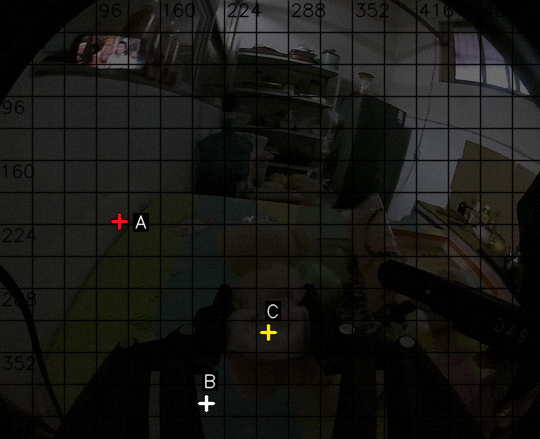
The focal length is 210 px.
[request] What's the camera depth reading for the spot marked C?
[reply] Approximately 8.3 cm.
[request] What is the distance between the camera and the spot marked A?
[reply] Approximately 29.7 cm.
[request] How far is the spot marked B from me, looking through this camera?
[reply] Approximately 11.7 cm.
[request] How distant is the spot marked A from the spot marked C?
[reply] Approximately 34.6 cm.
